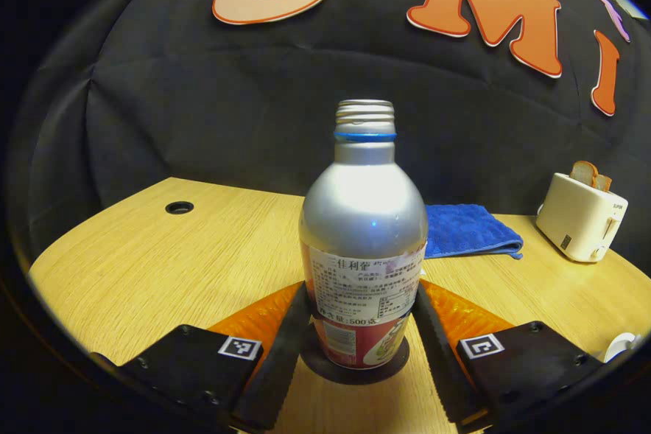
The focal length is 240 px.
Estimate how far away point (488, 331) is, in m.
0.070
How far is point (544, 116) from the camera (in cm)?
37.9
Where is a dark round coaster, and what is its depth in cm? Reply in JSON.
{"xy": [314, 352], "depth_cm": 13.3}
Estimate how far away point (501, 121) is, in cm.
39.2
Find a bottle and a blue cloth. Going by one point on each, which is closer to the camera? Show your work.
Bottle: pixel (362, 217), depth ≈ 8.5 cm
Blue cloth: pixel (467, 232), depth ≈ 34.6 cm
Depths: 8.5 < 34.6
Closer to the camera: bottle
